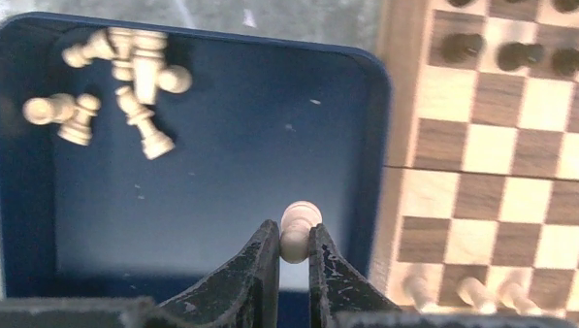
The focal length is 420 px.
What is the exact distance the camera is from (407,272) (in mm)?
254

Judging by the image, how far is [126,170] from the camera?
0.258 m

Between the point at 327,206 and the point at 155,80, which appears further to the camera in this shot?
the point at 327,206

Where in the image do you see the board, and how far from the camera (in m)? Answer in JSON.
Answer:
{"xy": [497, 150], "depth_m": 0.241}

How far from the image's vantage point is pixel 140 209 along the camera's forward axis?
10.36 inches

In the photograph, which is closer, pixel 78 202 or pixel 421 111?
pixel 421 111

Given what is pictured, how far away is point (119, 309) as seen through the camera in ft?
0.115

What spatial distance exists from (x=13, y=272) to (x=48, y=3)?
14.6 cm

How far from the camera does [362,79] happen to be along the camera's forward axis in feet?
0.827

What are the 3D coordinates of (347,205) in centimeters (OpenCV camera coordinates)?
(3.8, 2.6, 26.7)

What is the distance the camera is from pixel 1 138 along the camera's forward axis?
0.660 ft

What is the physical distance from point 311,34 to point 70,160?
161 mm

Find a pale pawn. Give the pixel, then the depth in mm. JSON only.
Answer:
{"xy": [299, 219], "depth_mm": 142}

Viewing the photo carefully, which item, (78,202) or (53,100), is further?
(78,202)

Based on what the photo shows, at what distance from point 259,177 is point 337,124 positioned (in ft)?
0.192

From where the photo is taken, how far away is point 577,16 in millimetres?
229

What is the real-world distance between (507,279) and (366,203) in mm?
112

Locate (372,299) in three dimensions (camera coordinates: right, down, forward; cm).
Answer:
(1.6, 2.6, 7.8)

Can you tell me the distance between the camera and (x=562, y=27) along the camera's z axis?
0.755ft
